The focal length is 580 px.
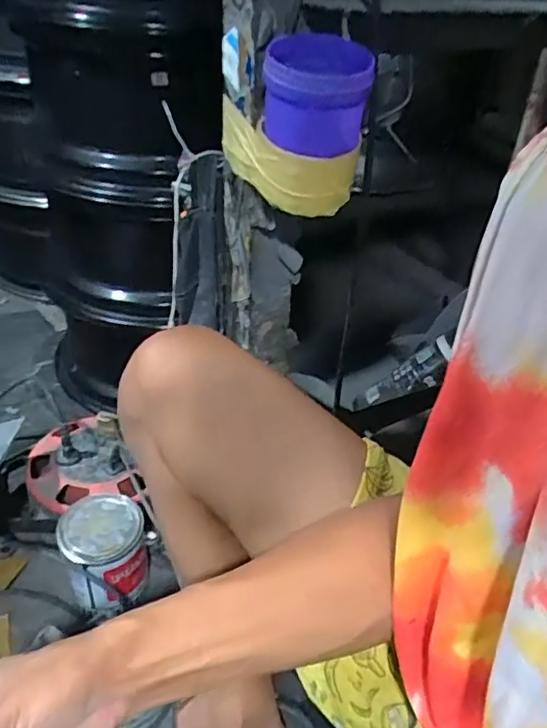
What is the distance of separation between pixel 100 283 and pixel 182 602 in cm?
67.6

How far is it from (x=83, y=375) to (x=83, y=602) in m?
0.476

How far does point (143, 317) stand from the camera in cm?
95.1

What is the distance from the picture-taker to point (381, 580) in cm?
38.4

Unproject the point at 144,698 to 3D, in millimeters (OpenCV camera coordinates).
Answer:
(-76, 198, 346)

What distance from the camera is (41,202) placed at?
3.897 feet

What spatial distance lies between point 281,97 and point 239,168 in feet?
0.292

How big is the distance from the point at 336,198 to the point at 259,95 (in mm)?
101

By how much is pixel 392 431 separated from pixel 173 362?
540 millimetres

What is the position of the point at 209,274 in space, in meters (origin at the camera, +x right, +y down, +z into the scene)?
(-0.065, -0.091, 0.592)

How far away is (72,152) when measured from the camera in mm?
807

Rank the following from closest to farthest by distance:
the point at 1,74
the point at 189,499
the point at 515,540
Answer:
the point at 515,540 → the point at 189,499 → the point at 1,74

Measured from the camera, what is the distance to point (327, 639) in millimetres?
379

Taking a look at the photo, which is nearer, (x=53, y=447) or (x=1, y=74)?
(x=53, y=447)

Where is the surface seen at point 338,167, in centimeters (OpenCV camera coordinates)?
(4.9, -14.9, 44.1)

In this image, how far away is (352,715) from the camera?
454 millimetres

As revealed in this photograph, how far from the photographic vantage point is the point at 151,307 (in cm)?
93.9

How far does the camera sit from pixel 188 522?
1.643ft

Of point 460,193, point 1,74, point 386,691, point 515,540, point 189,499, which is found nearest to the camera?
point 515,540

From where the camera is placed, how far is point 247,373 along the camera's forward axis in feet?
1.607

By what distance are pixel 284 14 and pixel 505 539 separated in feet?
1.249

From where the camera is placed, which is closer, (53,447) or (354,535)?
(354,535)
